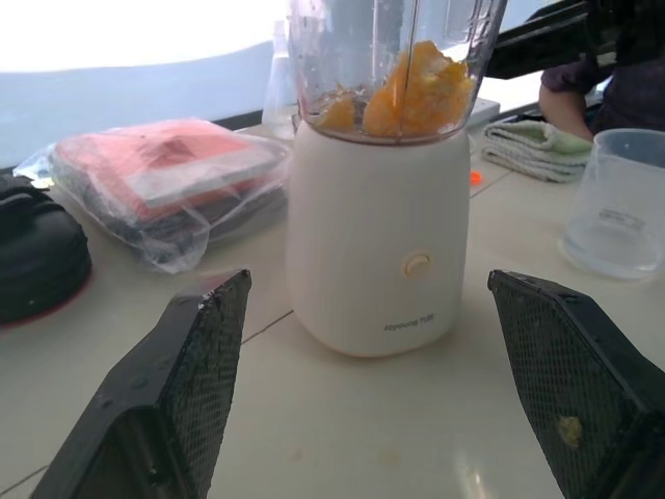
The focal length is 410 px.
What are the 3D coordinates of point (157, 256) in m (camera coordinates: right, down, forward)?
(-0.149, 0.005, 0.353)

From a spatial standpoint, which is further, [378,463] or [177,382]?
[378,463]

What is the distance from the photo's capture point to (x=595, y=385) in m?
0.064

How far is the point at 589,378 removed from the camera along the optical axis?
6.5cm

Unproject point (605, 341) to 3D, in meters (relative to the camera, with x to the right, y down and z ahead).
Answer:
(0.045, 0.015, 0.066)

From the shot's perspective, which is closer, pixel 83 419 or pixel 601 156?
pixel 83 419

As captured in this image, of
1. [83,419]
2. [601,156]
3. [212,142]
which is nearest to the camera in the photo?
[83,419]

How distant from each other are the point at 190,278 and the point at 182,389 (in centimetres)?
32.8

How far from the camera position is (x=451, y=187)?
24.0 cm

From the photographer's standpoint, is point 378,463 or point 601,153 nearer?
point 378,463

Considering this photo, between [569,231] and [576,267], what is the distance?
0.199 feet

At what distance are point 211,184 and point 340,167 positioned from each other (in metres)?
0.190

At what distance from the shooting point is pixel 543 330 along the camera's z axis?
0.078 meters

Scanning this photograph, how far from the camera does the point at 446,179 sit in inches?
9.30

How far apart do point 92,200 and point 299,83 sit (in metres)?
0.274

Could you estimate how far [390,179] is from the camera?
0.745 feet

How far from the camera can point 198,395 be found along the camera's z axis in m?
0.067

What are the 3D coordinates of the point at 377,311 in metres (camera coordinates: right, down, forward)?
(0.030, 0.039, 0.263)

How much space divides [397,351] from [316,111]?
0.167 metres

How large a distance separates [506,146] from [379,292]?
421 millimetres

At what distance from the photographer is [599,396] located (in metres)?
0.063

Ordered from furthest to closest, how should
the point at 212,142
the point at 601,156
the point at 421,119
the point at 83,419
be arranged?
the point at 212,142
the point at 601,156
the point at 421,119
the point at 83,419

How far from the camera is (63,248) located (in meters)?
0.338
